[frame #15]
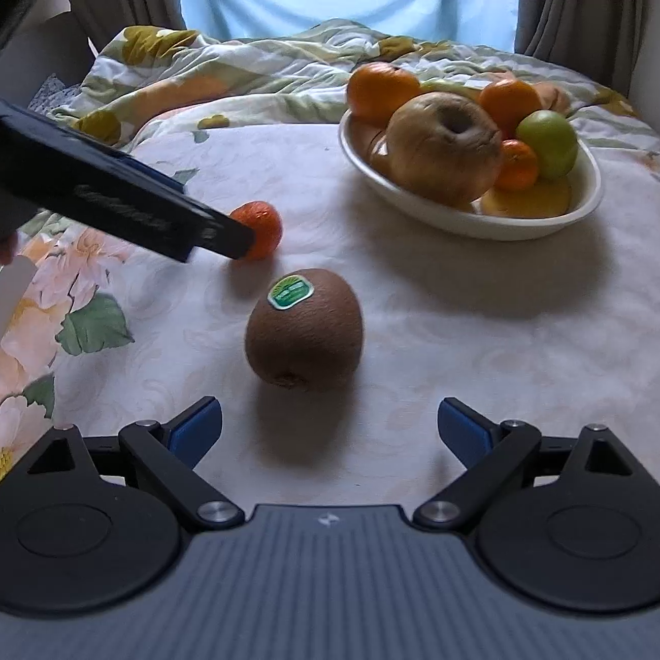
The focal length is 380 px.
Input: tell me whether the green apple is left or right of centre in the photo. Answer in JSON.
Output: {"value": "right"}
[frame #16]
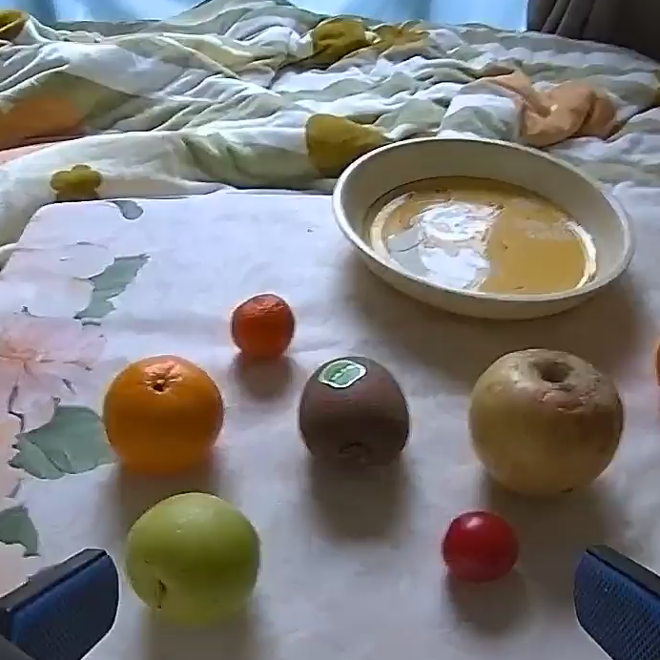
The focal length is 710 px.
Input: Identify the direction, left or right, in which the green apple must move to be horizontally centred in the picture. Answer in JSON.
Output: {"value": "right"}
